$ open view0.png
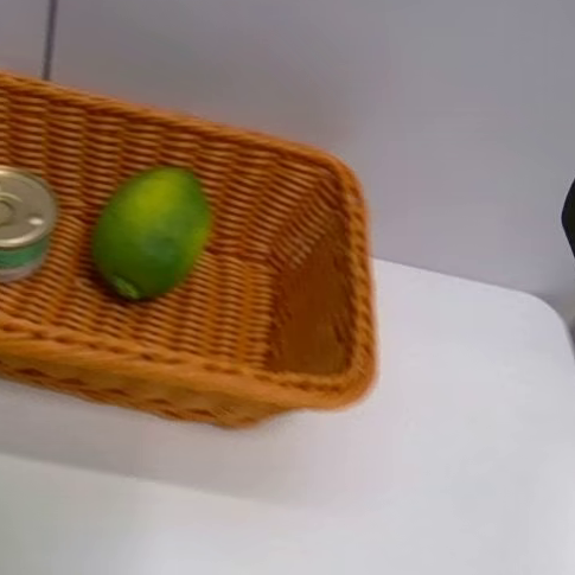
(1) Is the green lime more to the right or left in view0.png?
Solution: left
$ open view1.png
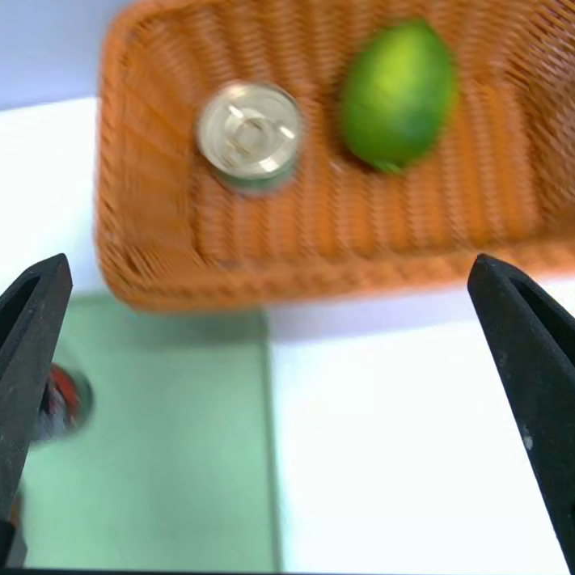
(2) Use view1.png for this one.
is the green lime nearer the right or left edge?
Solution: right
